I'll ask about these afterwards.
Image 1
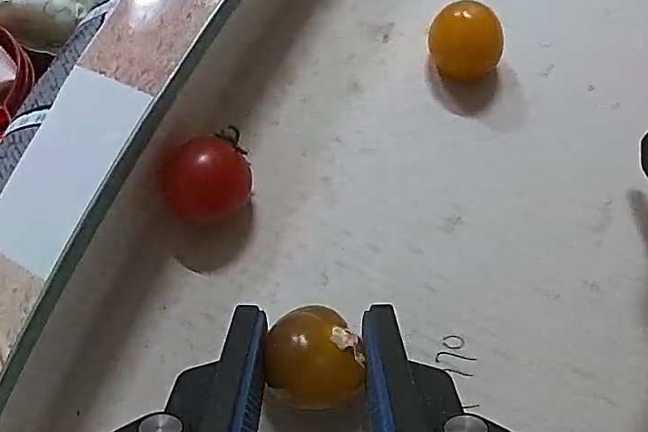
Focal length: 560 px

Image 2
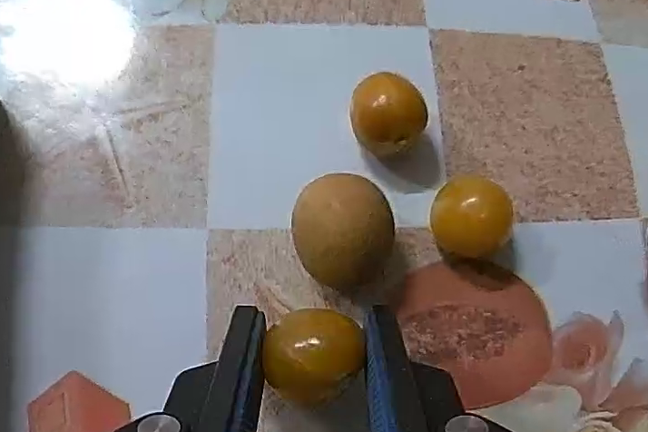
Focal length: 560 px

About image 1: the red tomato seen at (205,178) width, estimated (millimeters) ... 23
